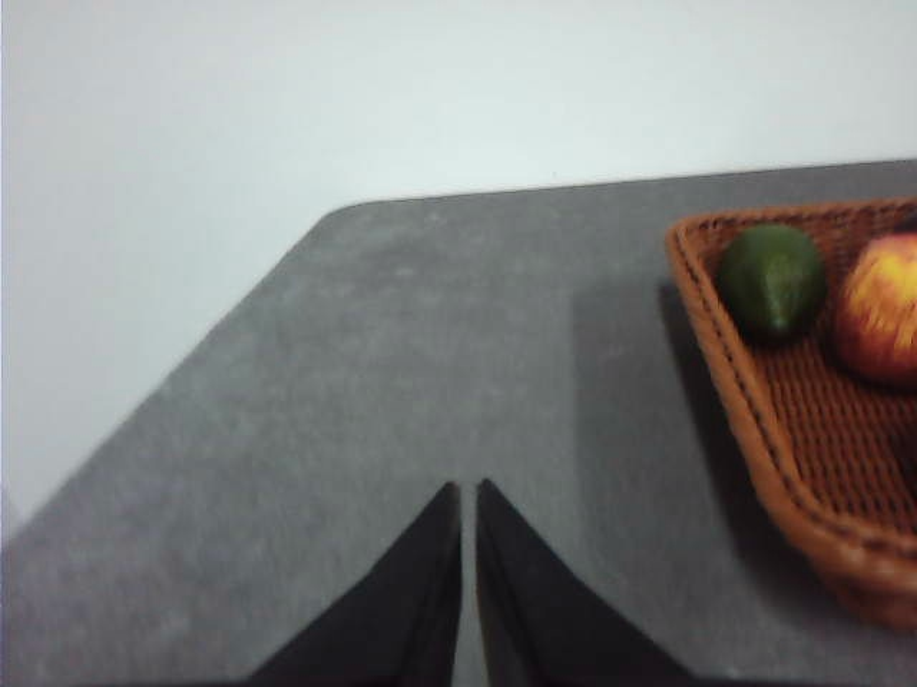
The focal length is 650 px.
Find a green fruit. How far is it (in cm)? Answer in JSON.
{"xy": [771, 279], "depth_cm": 34.7}
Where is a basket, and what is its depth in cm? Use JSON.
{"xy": [803, 428], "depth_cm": 30.9}
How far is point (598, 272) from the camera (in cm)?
51.2
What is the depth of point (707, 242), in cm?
40.7
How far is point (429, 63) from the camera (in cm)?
67.2
